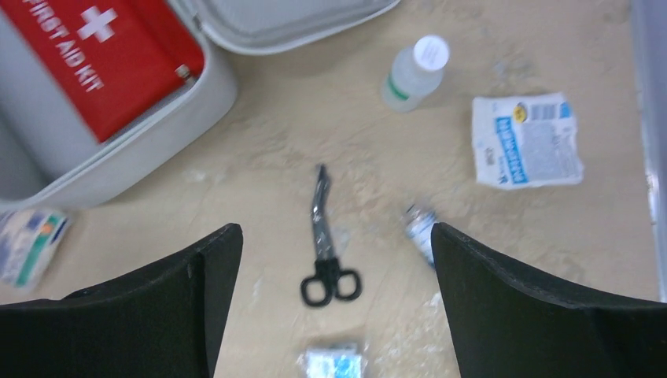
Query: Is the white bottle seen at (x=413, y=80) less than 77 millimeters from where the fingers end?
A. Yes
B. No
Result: B
